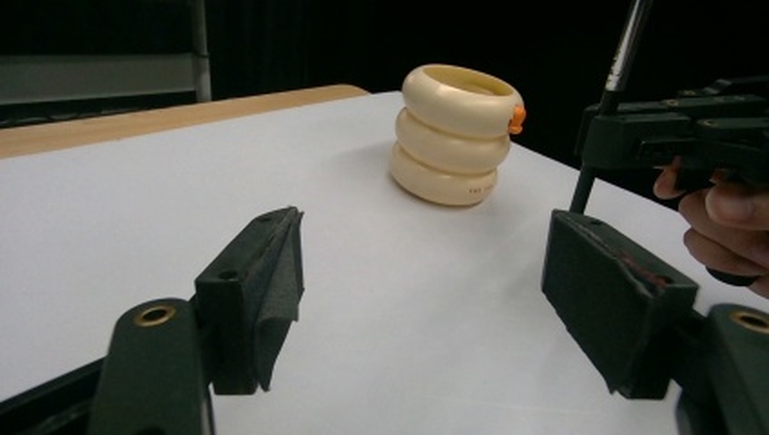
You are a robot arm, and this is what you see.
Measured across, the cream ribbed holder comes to 0.095 m.
